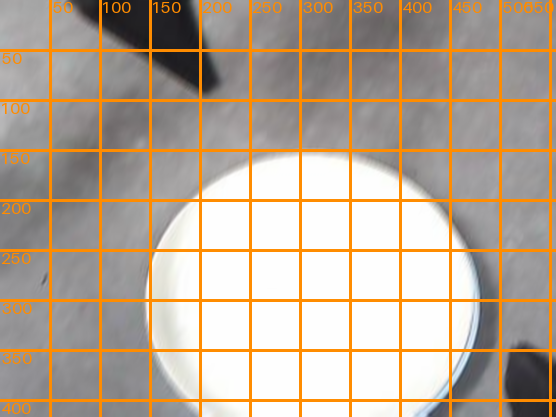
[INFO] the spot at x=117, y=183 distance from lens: 562 millimeters.
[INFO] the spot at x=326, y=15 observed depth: 638 millimeters.
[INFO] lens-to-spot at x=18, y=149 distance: 603 millimeters.
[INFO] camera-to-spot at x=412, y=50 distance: 596 millimeters.
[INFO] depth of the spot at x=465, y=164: 522 millimeters.
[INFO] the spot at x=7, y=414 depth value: 466 millimeters.
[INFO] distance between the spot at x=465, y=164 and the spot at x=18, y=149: 363 millimeters.
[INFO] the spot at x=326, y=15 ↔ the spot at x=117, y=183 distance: 239 millimeters.
